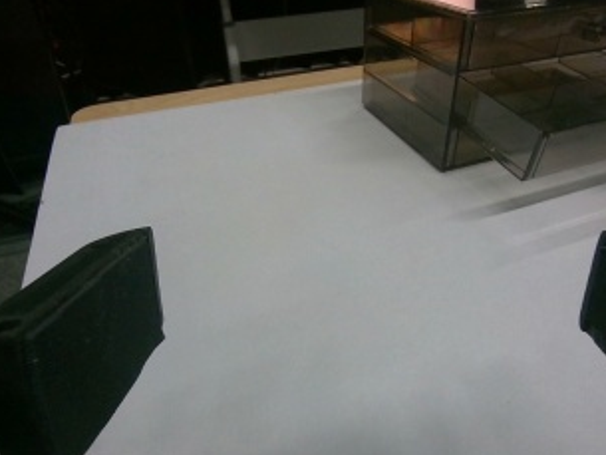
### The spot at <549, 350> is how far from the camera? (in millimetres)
187 millimetres

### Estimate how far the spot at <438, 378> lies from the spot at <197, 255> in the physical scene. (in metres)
0.148 metres

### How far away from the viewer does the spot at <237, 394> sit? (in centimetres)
18.3 centimetres

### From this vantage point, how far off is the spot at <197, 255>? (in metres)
0.255 metres

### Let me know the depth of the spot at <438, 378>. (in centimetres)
18.1 centimetres

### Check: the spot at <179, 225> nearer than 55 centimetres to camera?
yes

